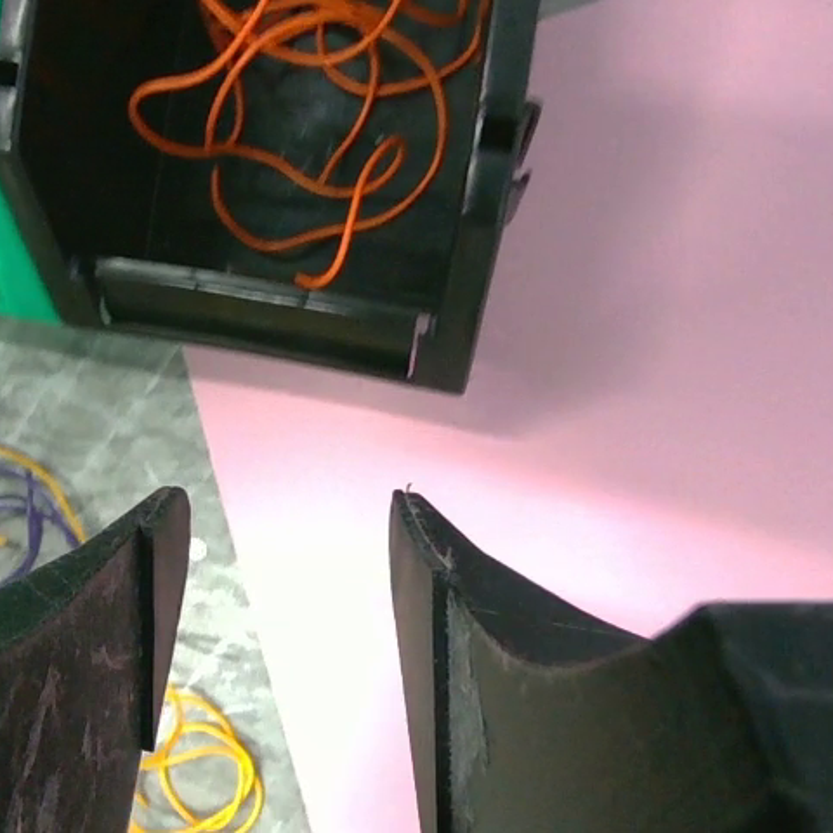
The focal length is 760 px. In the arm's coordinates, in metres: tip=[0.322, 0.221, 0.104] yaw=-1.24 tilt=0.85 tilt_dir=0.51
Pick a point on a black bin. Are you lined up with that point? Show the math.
Black bin: pixel (148, 269)
Where the gripper would land if lowered straight down: (359, 460)
Error right in the picture: about -0.050 m
Error up in the picture: about 0.055 m
Picture right, in the arm's axes = (cos(yaw), sin(yaw)) = (cos(-1.24), sin(-1.24)) = (0.325, -0.946)
Picture up, in the arm's axes = (-sin(yaw), cos(yaw)) = (0.946, 0.325)
Move = error right * picture right + error up * picture up = -0.050 * (0.325, -0.946) + 0.055 * (0.946, 0.325) = (0.036, 0.065) m
Goal = tip + move = (0.322, 0.221) + (0.036, 0.065) = (0.358, 0.286) m
Length of the move = sqrt(0.036^2 + 0.065^2) = 0.074 m
Lined up (within 0.02 m)? 0.074 >= 0.02, so no
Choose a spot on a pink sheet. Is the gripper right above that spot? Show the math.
Pink sheet: pixel (705, 443)
Where the gripper would land if lowered straight down: (359, 460)
Error right in the picture: about 0.104 m
Error up in the picture: about 0.007 m
Picture right, in the arm's axes = (cos(yaw), sin(yaw)) = (cos(-1.24), sin(-1.24)) = (0.325, -0.946)
Picture up, in the arm's axes = (-sin(yaw), cos(yaw)) = (0.946, 0.325)
Move = error right * picture right + error up * picture up = 0.104 * (0.325, -0.946) + 0.007 * (0.946, 0.325) = (0.040, -0.096) m
Goal = tip + move = (0.322, 0.221) + (0.040, -0.096) = (0.362, 0.125) m
Length of the move = sqrt(0.040^2 + (-0.096)^2) = 0.104 m
Lined up (within 0.02 m)? 0.104 >= 0.02, so no
